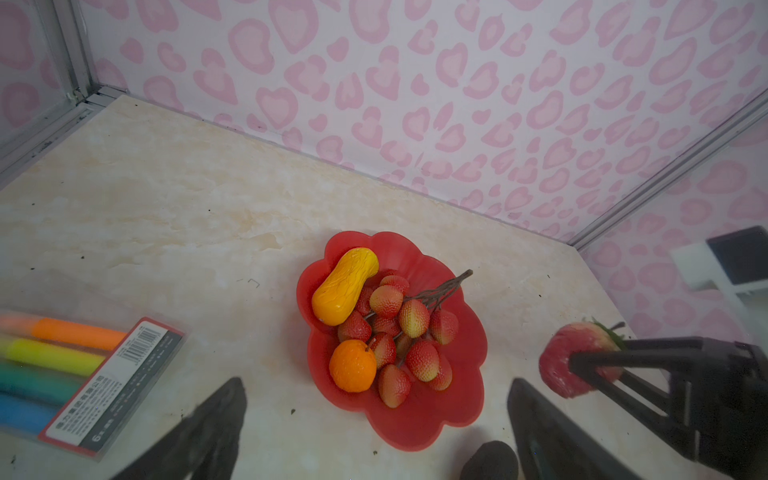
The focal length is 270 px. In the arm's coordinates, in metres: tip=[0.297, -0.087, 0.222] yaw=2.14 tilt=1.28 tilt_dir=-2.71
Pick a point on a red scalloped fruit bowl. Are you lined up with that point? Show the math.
Red scalloped fruit bowl: at (409, 427)
Where the gripper would land if lowered vertically: (269, 477)
Error right in the picture ~ 0.119 m
Error up in the picture ~ 0.036 m
Picture right, in the arm's axes = (cos(yaw), sin(yaw)) = (cos(2.14), sin(2.14)) = (-0.539, 0.842)
Picture up, in the arm's axes = (-sin(yaw), cos(yaw)) = (-0.842, -0.539)
Move = error right * picture right + error up * picture up = 0.119 * (-0.539, 0.842) + 0.036 * (-0.842, -0.539) = (-0.094, 0.081) m
New position = tip + move = (0.297, -0.087) + (-0.094, 0.081) = (0.203, -0.006) m
Distance to move = sqrt((-0.094)**2 + 0.081**2) = 0.124 m
Lined up (within 0.02 m)? 0.124 >= 0.02, so no
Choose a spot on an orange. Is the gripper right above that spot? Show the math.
Orange: at (353, 359)
Where the gripper would land if lowered vertically: (269, 477)
Error right in the picture ~ 0.051 m
Error up in the picture ~ 0.081 m
Picture right, in the arm's axes = (cos(yaw), sin(yaw)) = (cos(2.14), sin(2.14)) = (-0.539, 0.842)
Picture up, in the arm's axes = (-sin(yaw), cos(yaw)) = (-0.842, -0.539)
Move = error right * picture right + error up * picture up = 0.051 * (-0.539, 0.842) + 0.081 * (-0.842, -0.539) = (-0.096, -0.001) m
New position = tip + move = (0.297, -0.087) + (-0.096, -0.001) = (0.201, -0.088) m
Distance to move = sqrt((-0.096)**2 + (-0.001)**2) = 0.096 m
Lined up (within 0.02 m)? 0.096 >= 0.02, so no
